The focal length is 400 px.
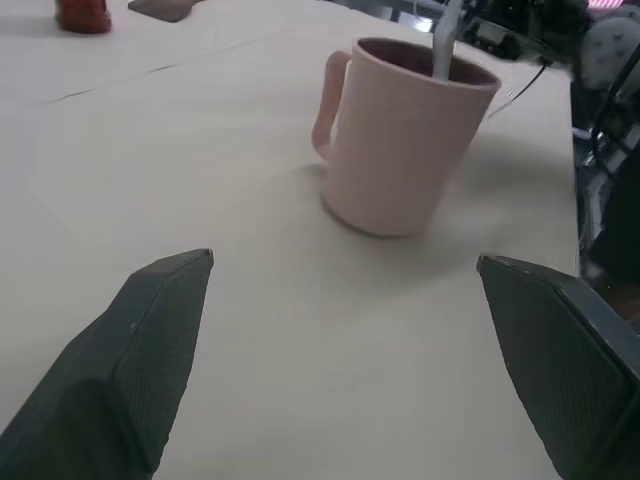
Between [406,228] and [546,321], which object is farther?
[406,228]

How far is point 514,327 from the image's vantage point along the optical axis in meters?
0.083

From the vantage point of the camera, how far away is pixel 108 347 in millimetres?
59

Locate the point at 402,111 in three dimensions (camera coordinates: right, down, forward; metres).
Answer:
(0.040, -0.063, 0.190)

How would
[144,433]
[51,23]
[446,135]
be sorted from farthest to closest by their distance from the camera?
1. [51,23]
2. [446,135]
3. [144,433]

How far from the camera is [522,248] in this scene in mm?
252

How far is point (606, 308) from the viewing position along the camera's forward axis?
0.221ft

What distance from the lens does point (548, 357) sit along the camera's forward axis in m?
0.072

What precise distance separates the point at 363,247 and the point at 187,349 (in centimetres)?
14.8

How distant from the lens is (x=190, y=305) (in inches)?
3.33

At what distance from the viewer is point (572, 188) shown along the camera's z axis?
1.096 ft

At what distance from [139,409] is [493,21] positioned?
0.312 m

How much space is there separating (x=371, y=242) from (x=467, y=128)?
79 millimetres

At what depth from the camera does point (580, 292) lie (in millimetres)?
71

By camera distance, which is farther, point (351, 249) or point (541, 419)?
point (351, 249)

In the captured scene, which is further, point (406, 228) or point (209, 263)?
point (406, 228)

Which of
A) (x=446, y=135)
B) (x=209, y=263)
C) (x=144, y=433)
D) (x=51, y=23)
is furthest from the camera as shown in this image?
(x=51, y=23)

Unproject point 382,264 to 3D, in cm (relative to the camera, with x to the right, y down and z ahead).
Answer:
(3.3, 1.2, 21.2)

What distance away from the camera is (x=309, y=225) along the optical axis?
22.6cm

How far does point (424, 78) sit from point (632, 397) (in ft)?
0.517

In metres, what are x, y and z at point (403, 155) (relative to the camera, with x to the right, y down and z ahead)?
(0.043, -0.044, 0.203)

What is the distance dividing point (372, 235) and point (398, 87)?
87 mm

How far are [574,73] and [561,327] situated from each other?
0.337 metres
